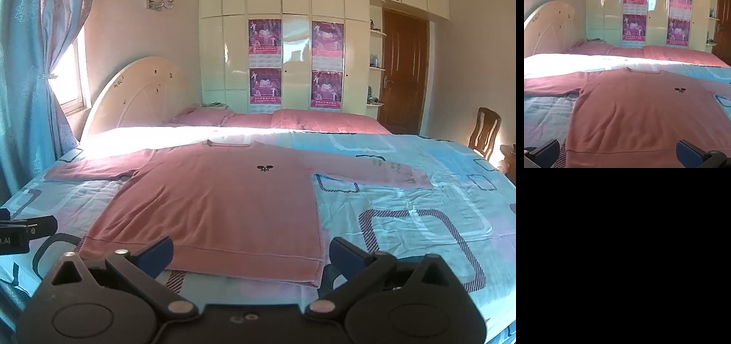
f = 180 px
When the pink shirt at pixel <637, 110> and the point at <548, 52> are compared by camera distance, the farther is the point at <548, 52>.
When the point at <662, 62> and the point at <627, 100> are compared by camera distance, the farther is the point at <662, 62>.
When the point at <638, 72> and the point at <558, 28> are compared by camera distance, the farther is the point at <558, 28>.
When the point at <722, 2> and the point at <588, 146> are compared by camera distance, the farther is the point at <722, 2>.
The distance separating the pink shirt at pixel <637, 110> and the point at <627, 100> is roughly 0.068 meters.
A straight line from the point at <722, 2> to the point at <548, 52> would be 3.532 meters long.
